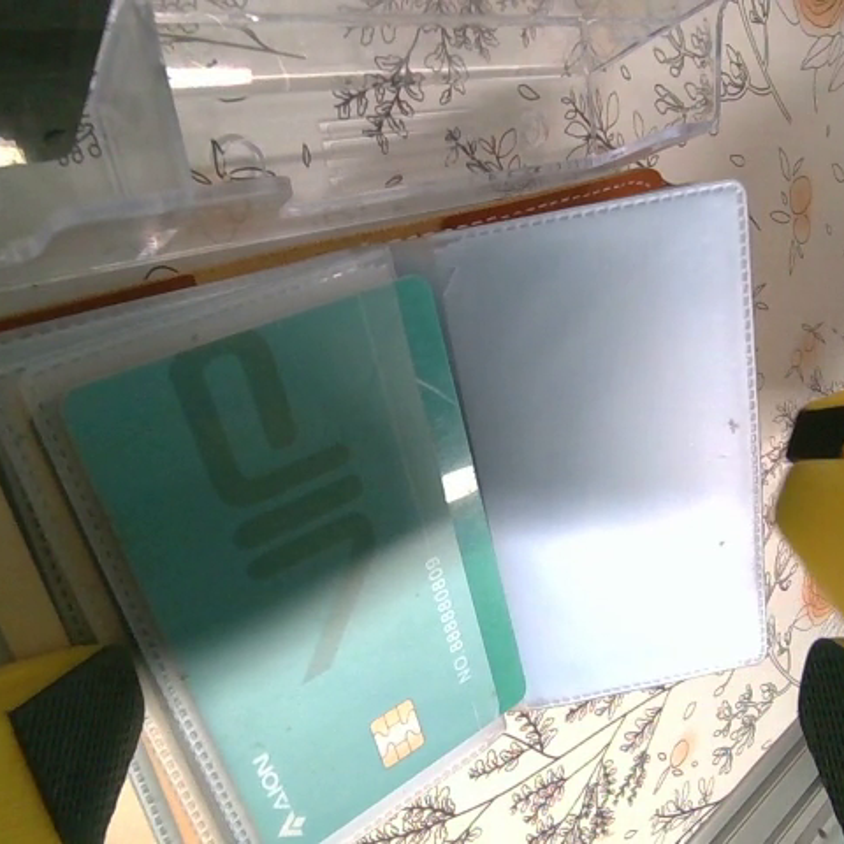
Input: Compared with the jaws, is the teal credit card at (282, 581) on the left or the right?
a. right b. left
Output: b. left
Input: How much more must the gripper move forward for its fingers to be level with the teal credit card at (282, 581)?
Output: 1.2 cm.
